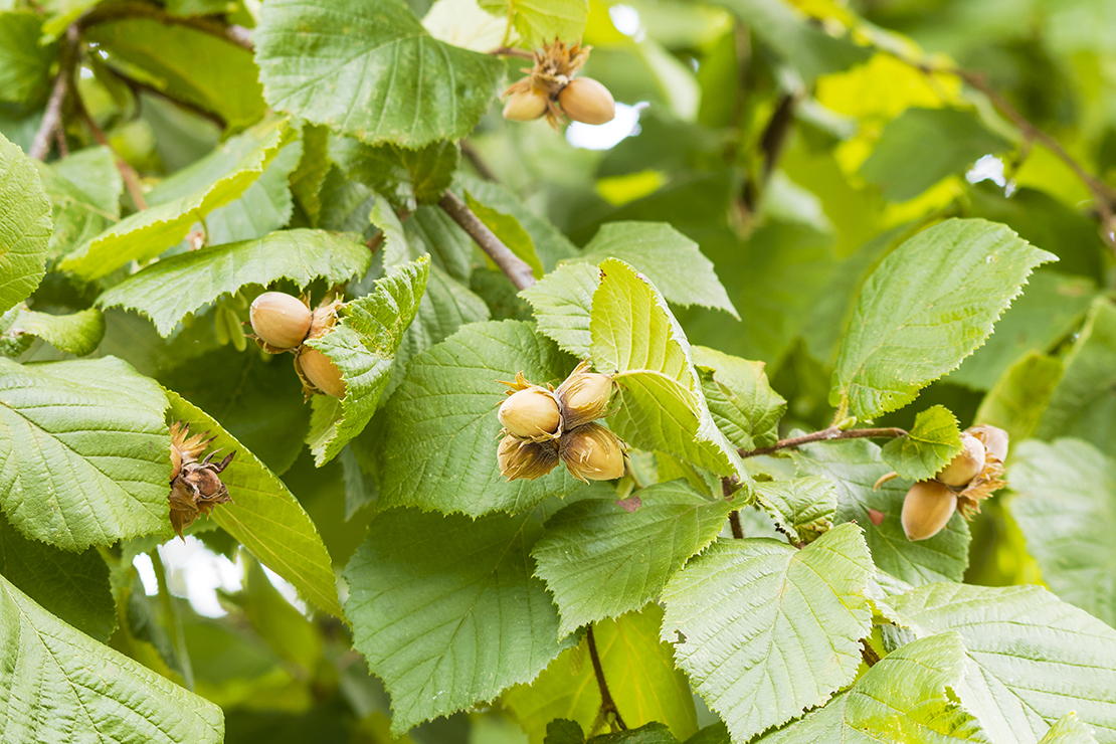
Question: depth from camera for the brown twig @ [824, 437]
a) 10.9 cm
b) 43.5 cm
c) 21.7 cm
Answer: b

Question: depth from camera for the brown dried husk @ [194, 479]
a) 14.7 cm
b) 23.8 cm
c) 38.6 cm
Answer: c

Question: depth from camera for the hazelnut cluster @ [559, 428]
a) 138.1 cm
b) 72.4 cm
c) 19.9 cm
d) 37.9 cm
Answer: d

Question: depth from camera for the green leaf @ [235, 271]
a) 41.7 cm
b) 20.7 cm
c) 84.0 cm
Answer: a

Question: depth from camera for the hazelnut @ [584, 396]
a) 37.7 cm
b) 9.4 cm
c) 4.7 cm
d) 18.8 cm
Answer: a

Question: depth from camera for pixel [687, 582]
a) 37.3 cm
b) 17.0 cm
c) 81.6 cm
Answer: a

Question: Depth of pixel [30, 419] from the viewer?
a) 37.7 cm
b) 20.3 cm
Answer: a

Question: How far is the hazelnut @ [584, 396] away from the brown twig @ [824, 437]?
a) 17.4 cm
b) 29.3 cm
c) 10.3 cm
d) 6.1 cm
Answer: c

